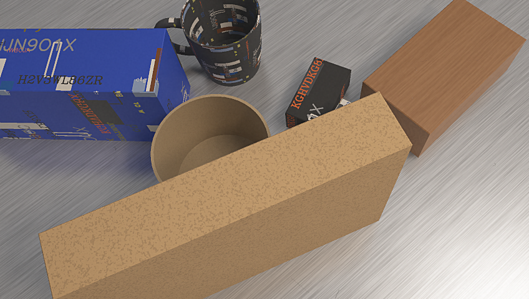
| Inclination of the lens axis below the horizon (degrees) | 65 deg |
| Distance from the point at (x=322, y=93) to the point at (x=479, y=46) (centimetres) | 15.3cm |
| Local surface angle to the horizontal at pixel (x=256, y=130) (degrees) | 88 deg |
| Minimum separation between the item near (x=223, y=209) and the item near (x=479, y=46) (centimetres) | 5.9cm |
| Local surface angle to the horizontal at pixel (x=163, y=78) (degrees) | 90 deg |
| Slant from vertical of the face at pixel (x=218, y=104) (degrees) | 1 deg |
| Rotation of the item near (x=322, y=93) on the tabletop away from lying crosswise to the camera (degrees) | 64 deg |
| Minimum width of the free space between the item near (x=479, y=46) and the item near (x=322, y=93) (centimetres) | 1.9cm |
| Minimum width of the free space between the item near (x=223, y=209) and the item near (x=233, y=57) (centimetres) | 14.4cm |
